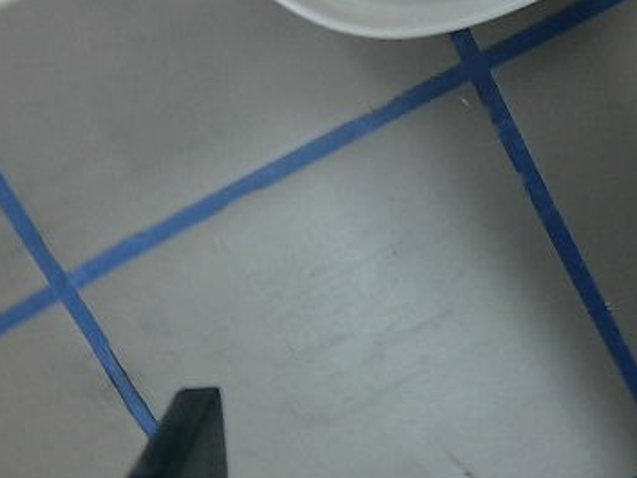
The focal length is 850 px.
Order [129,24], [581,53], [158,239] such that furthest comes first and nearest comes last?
[158,239] → [129,24] → [581,53]

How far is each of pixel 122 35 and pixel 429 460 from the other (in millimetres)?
269

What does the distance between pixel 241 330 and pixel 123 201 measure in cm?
8.9

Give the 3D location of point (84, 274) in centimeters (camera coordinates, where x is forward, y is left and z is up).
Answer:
(45.3, 11.9, -1.8)

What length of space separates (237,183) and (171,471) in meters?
0.318

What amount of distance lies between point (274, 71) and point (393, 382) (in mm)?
172

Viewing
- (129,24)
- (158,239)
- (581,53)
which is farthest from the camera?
(158,239)

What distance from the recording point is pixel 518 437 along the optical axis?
17.62 inches

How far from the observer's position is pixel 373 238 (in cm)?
42.8

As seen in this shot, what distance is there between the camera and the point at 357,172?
42.0cm

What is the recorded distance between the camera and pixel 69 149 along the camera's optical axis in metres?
0.436

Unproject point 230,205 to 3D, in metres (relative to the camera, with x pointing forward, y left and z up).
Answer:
(0.433, 0.044, 0.017)

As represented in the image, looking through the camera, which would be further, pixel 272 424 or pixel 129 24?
pixel 272 424

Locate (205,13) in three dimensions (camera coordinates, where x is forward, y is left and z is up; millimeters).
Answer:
(409, 54, 108)

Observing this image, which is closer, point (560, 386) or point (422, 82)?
point (422, 82)

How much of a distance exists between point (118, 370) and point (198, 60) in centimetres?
16.9

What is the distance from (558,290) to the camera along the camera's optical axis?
423mm

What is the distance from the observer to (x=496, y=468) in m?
0.454

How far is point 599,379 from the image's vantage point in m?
0.433

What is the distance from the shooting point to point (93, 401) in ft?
1.550

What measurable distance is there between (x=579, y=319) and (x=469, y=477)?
0.346 ft

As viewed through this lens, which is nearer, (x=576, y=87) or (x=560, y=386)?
(x=576, y=87)

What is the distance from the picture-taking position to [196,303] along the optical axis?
0.450 meters
